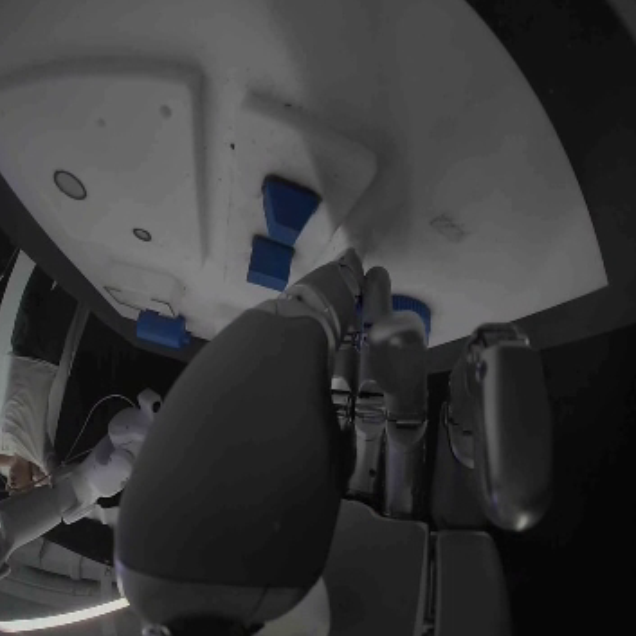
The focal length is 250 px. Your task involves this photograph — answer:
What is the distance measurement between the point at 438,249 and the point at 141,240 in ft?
0.591

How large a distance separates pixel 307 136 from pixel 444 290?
0.118 meters

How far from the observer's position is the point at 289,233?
0.092 metres

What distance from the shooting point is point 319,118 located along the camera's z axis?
0.259 feet

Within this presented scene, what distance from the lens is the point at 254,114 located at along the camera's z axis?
0.071 metres

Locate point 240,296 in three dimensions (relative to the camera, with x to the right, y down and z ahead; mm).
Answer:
(-69, -16, 209)

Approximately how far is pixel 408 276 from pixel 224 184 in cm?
11.2

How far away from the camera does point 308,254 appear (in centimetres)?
13.4

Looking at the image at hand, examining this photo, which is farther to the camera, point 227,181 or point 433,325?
point 433,325

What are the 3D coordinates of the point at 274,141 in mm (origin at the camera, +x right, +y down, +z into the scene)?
(-14, -51, 78)

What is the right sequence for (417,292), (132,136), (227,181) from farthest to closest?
1. (417,292)
2. (227,181)
3. (132,136)

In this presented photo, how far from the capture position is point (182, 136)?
0.074 m

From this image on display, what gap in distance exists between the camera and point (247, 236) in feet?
0.410

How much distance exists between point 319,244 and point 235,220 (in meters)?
0.044

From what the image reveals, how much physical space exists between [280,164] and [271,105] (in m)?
0.018

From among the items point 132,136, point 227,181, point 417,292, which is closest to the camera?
point 132,136

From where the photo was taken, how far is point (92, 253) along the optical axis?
6.38 inches

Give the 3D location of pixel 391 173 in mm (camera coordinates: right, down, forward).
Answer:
(31, -48, 93)

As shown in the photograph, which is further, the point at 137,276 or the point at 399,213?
the point at 137,276

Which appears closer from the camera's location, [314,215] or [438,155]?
[438,155]

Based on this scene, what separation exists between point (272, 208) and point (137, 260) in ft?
0.524

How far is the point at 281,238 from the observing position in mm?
95

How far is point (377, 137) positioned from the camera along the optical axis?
0.268ft
